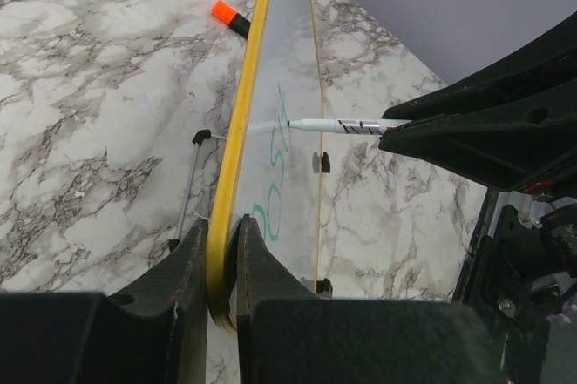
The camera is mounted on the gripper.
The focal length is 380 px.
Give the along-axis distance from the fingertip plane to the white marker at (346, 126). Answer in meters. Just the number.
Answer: 0.096
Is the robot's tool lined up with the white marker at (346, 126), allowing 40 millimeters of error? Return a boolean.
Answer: false
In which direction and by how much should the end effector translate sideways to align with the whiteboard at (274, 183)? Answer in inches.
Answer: 1.0 right
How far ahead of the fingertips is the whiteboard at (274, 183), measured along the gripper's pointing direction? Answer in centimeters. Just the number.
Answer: 4.8
